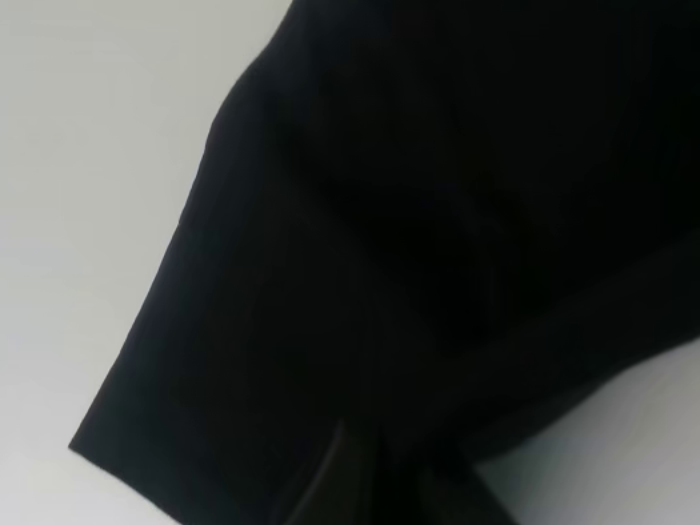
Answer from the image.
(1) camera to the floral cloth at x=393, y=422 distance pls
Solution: no floral cloth visible
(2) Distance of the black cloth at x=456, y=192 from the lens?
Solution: 25 centimeters
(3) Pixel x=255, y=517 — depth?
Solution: 27 centimeters
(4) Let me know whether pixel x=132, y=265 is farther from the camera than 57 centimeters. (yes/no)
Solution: no
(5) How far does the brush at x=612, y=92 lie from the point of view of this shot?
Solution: not in view
